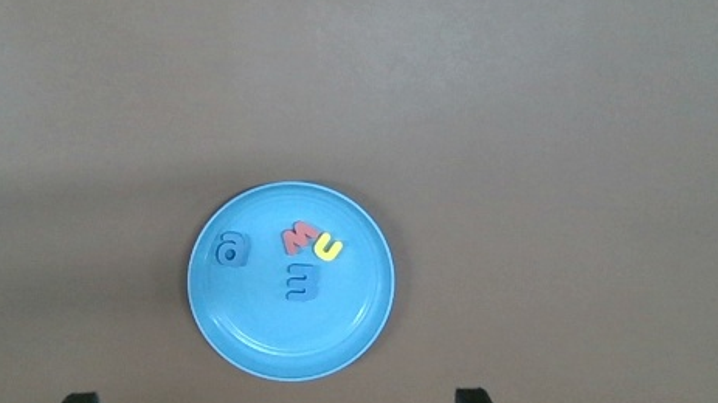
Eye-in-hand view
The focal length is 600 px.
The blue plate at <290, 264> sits 42.6 centimetres from the gripper's fingertips.
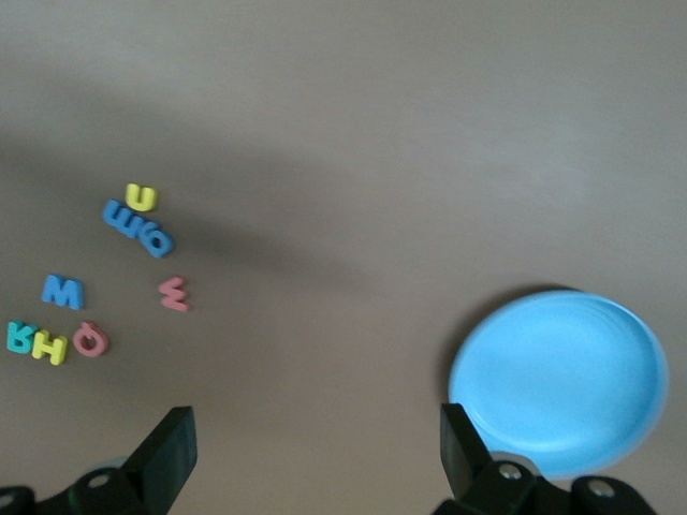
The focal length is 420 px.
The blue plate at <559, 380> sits 33.7 centimetres from the gripper's fingertips.
